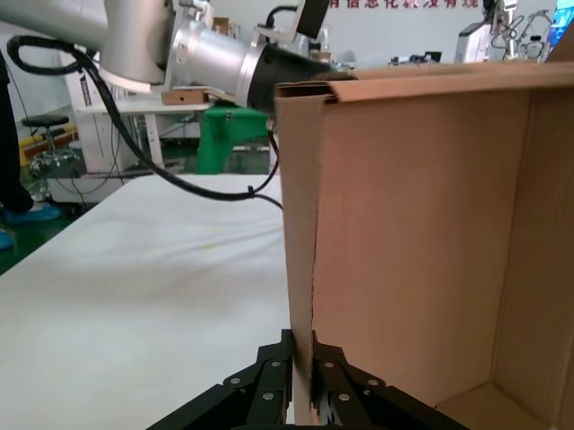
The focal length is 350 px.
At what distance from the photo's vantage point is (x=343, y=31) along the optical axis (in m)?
3.21

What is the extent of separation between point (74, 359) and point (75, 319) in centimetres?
6.2

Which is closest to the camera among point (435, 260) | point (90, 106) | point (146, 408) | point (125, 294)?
point (435, 260)

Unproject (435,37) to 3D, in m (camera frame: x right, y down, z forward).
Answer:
(1.358, -1.670, 3.227)

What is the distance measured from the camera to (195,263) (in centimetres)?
49.7

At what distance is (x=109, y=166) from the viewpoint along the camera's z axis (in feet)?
9.48

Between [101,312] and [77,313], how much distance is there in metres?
0.03

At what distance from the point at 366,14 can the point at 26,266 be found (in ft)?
11.37

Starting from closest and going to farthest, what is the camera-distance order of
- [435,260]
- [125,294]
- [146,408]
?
[435,260]
[146,408]
[125,294]

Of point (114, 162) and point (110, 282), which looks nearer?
point (110, 282)

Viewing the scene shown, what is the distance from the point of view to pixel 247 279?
46.8 centimetres

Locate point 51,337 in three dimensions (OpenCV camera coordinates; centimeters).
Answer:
(-25.2, 12.8, 36.9)

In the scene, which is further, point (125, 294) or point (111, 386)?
point (125, 294)

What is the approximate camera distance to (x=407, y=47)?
3.26 meters

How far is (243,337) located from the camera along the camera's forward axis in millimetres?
377

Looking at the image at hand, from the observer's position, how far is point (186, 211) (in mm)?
638

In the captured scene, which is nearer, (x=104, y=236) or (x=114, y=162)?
(x=104, y=236)

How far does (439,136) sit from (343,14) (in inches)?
138.42

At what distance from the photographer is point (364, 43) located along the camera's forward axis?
3247mm

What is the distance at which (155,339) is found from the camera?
371 mm

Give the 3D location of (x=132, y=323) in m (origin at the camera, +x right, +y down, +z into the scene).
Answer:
(-0.174, 0.119, 0.389)

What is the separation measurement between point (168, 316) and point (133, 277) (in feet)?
0.32

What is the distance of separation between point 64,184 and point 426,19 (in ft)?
11.22
